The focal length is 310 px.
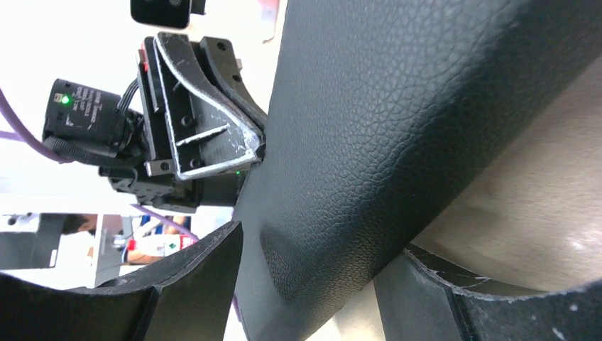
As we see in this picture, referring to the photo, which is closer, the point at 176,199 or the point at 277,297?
the point at 277,297

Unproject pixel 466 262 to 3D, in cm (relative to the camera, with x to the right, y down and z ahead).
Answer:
(5.9, 3.2, 11.4)

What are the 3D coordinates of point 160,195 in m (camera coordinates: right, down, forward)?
(-0.172, 0.024, 0.360)

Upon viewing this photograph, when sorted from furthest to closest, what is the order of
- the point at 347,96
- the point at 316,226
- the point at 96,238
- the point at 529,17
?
the point at 96,238 → the point at 316,226 → the point at 347,96 → the point at 529,17

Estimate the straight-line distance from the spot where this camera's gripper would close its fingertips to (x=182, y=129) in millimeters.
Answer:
116

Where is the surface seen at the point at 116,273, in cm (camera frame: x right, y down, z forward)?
(-77.0, 40.1, 123.6)

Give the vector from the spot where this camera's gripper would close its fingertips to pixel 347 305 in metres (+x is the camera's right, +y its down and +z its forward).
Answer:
(0.027, 0.055, 0.041)

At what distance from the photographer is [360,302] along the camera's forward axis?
0.175 meters

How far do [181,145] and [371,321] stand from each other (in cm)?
15.9

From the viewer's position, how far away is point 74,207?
0.940 metres

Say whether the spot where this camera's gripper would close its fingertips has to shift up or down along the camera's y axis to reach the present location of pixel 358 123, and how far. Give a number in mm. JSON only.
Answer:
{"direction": "up", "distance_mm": 42}

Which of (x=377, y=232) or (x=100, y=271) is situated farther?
(x=100, y=271)

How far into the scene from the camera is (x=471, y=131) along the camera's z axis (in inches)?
2.81

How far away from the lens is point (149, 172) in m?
0.210

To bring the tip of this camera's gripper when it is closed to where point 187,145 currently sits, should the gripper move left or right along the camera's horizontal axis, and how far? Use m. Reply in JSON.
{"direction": "left", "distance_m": 0.078}

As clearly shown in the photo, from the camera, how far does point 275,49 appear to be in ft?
1.289

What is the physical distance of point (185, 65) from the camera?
200mm

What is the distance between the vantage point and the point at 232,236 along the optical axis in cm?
12.6

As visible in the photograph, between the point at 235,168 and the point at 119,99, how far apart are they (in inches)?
5.93

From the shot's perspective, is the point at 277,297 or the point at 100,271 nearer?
the point at 277,297

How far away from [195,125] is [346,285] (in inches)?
5.87

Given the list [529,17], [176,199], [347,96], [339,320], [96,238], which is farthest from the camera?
[96,238]

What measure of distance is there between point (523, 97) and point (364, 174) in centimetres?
4.3

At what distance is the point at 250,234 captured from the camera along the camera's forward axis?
185 mm

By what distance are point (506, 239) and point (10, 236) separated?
138.1 cm

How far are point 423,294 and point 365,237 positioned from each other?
0.029 m

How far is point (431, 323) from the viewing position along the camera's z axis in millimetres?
72
